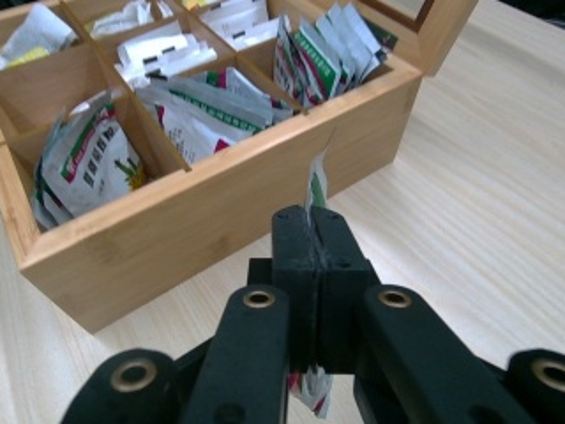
Please compare the spot at [309, 55] and the spot at [260, 23] and say which is nearer to the camera. Format: JSON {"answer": "spot at [309, 55]"}
what is distance of the spot at [332, 166] to the camera
Answer in mm. Format: JSON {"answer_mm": 238}
Which one is deeper in the image, the spot at [76, 251] or the spot at [551, 119]? Format: JSON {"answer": "spot at [551, 119]"}
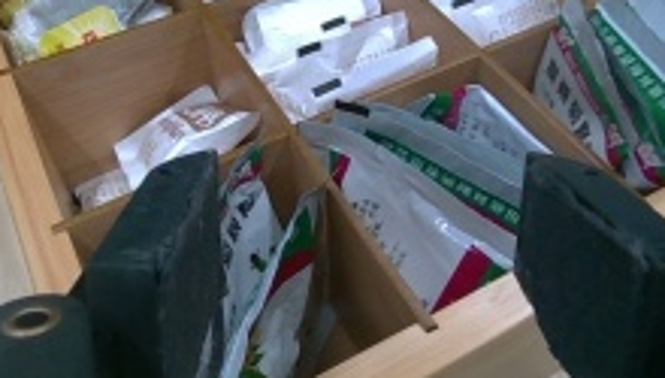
Please compare the spot at [618, 7] and the spot at [621, 213] and say which is nearer to the camera. Format: JSON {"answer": "spot at [621, 213]"}
what is distance of the spot at [25, 13] to the camera
Answer in mm. Format: JSON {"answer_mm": 258}
Which one is deeper in the image, the spot at [110, 288] or the spot at [548, 252]? Format: JSON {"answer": "spot at [548, 252]"}
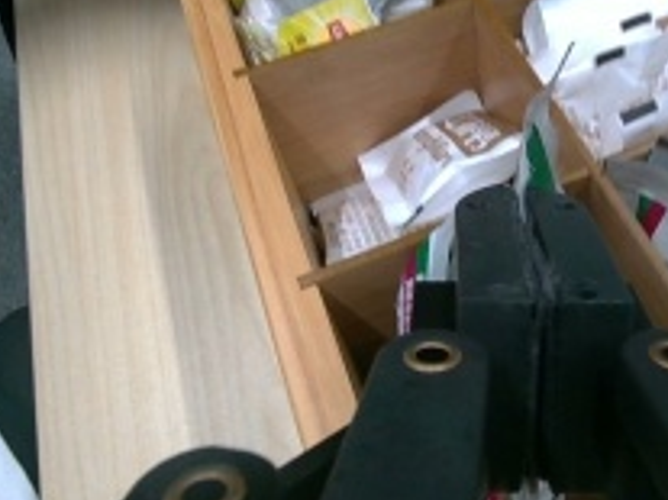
Please compare the spot at [456, 117] and the spot at [104, 369] and say which is nearer to the camera. Format: JSON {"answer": "spot at [456, 117]"}
what is distance of the spot at [243, 14] to the camera
Answer in mm. Format: JSON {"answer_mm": 246}
Which one is deeper in the image, the spot at [585, 443] or the spot at [30, 408]? Format: JSON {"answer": "spot at [30, 408]"}
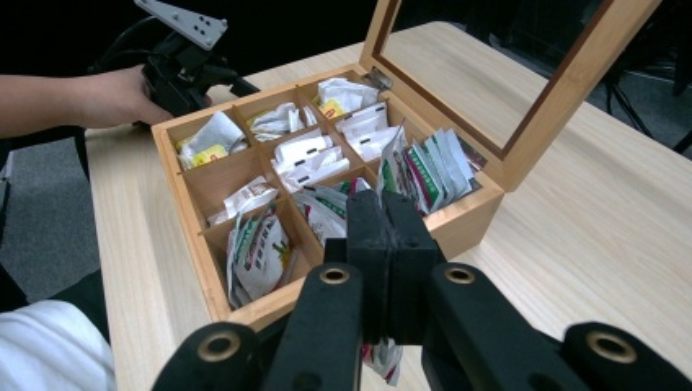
Please compare the spot at [240, 310] and the spot at [465, 307] and say which is nearer to the camera. Format: JSON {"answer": "spot at [465, 307]"}
what is distance of the spot at [100, 132] to the camera
Answer in mm. Format: JSON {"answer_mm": 451}
Which one is deeper in the image, the spot at [353, 114] or the spot at [255, 207]? Format: JSON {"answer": "spot at [353, 114]"}
